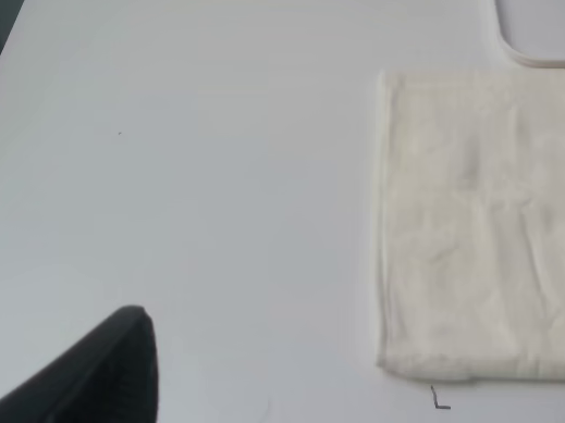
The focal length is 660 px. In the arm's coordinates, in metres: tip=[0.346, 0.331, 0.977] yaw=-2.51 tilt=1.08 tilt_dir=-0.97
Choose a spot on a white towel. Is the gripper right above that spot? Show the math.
White towel: pixel (531, 184)
Where the gripper would land: below the picture
Error right in the picture ≈ 0.134 m
Error up in the picture ≈ 0.203 m
Picture right, in the arm's axes = (cos(yaw), sin(yaw)) = (cos(-2.51), sin(-2.51)) = (-0.807, -0.590)
Picture up, in the arm's axes = (-sin(yaw), cos(yaw)) = (0.590, -0.807)
Move = error right · picture right + error up · picture up = 0.134 · (-0.807, -0.590) + 0.203 · (0.590, -0.807) = (0.012, -0.243) m
New position = tip + move = (0.346, 0.331) + (0.012, -0.243) = (0.358, 0.088) m
Distance to move = √(0.012² + (-0.243)²) = 0.243 m
Lined up (within 0.02 m)? 0.243 ≥ 0.02, so no
